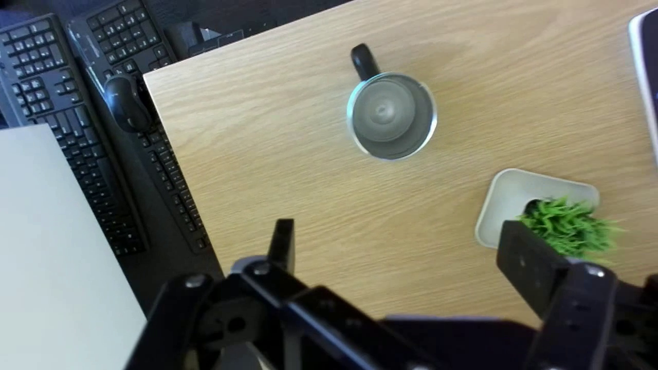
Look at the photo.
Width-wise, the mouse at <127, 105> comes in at 52 mm.
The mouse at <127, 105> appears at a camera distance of 614 mm.
